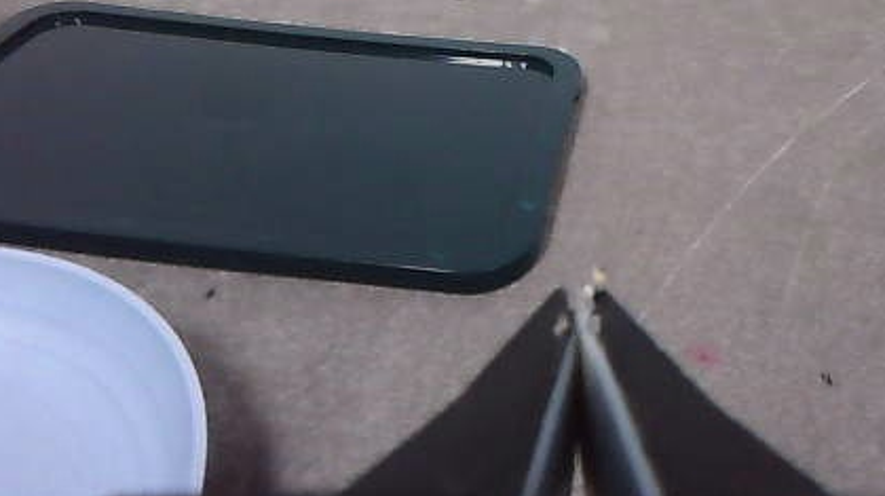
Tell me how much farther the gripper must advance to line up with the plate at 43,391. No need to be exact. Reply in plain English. 125 mm along the approach axis.
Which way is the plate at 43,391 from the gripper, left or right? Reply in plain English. Left, I think.
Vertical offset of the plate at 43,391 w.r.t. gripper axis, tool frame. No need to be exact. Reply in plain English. Jog 97 mm down.
